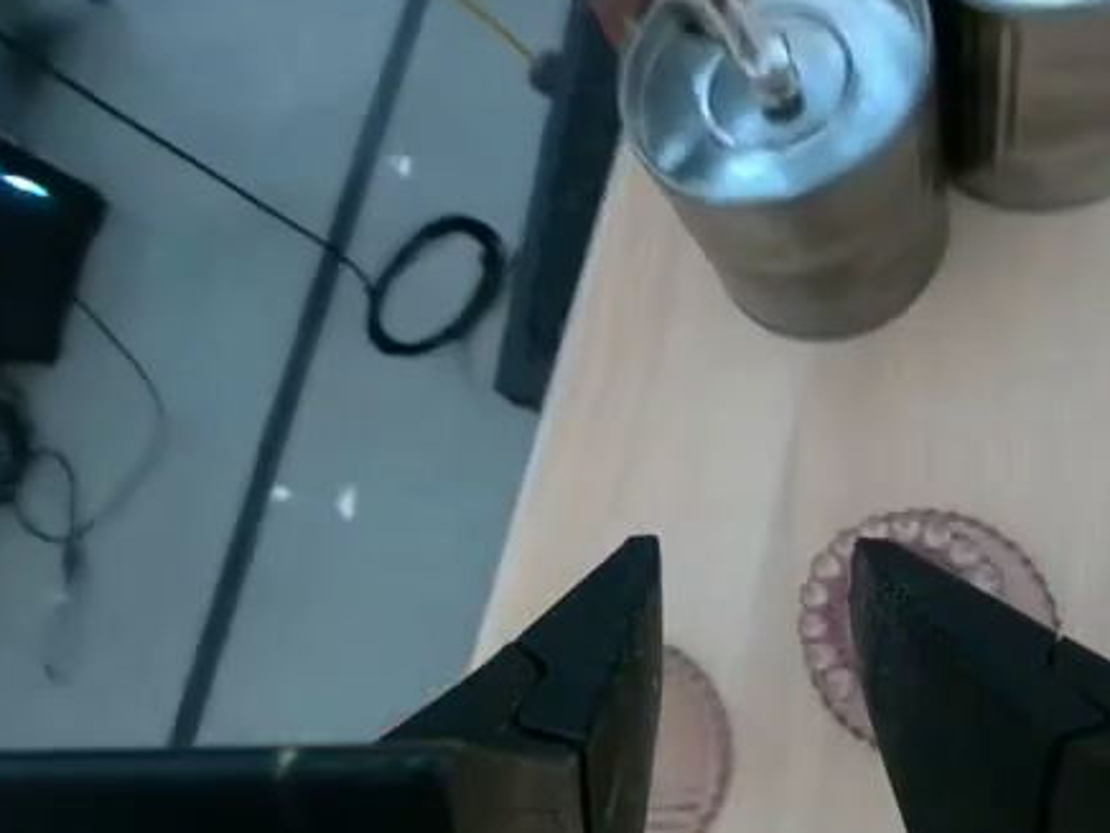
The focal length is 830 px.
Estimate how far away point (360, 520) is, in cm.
154.0
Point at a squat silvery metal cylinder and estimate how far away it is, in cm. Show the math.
Pixel: (793, 164)
Opposite edges: (641, 157), (938, 135)
Apparent size = √((938 − 641)² + (157 − 135)²) = 298 px
Actual size ≈ 7.1 cm
Distance = focal length × actual size ÷ apparent size = 830 × 7.1 ÷ 298 = 19.8 cm
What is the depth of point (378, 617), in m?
1.471
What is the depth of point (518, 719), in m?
0.062
